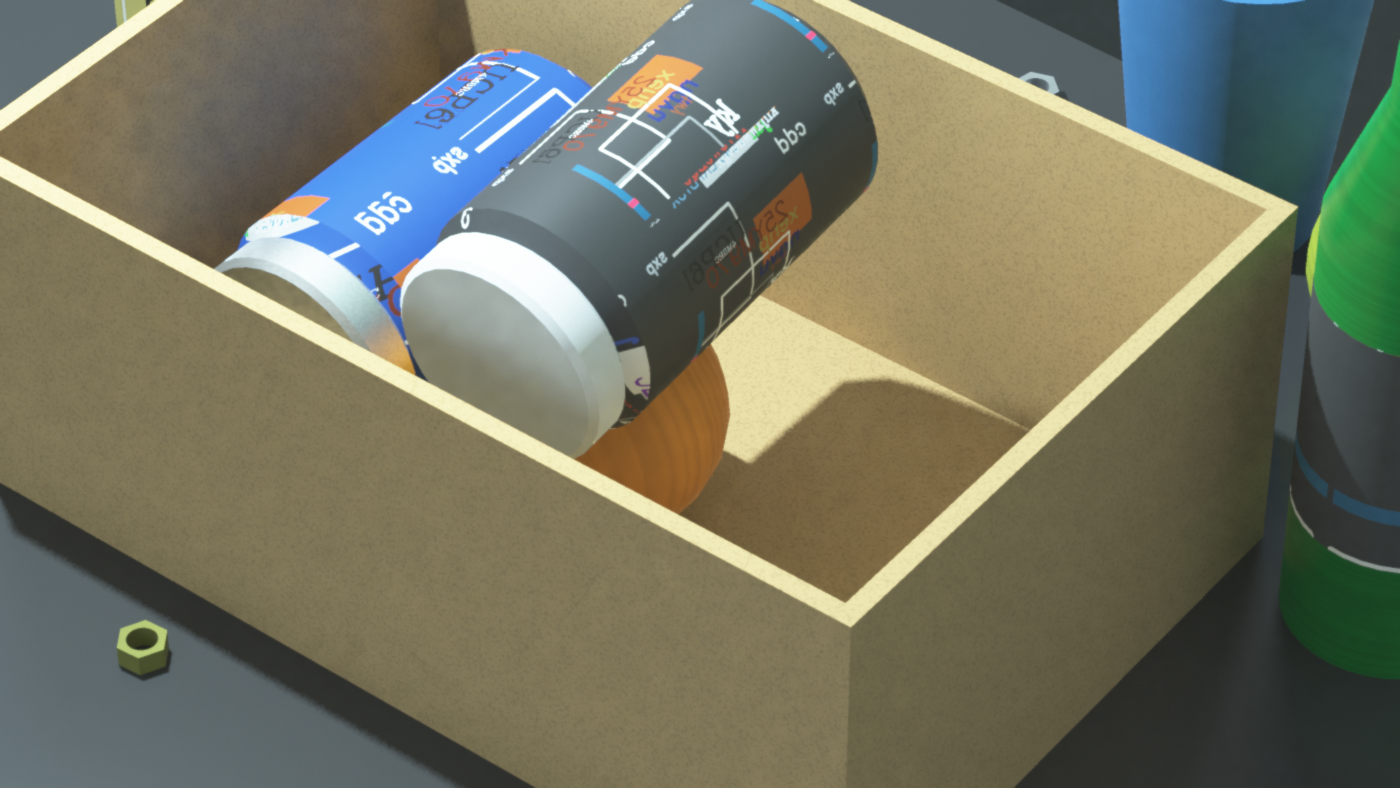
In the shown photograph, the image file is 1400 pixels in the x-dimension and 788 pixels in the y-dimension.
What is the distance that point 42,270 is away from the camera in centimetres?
131.3

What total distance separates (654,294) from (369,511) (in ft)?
0.32

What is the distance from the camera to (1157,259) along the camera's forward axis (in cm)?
132.8

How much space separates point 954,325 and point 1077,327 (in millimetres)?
46

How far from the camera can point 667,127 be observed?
127.5 centimetres

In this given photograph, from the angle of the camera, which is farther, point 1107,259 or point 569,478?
point 1107,259

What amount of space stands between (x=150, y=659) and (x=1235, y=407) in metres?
0.30

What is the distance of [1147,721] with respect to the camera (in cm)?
131.7

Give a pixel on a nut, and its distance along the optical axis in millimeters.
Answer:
[141,638], 1337 millimeters

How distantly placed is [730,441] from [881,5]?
0.706ft

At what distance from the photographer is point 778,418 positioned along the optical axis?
1404 millimetres

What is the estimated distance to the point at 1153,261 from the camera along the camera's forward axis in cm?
132.9

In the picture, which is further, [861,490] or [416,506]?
[861,490]

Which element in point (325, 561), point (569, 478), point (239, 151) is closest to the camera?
point (569, 478)

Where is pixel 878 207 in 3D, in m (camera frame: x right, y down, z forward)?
(0.051, -0.053, 1.389)

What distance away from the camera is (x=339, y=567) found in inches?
51.20

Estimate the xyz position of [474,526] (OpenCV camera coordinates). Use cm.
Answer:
(-5.8, 3.4, 125.0)

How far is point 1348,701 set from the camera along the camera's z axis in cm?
132.3
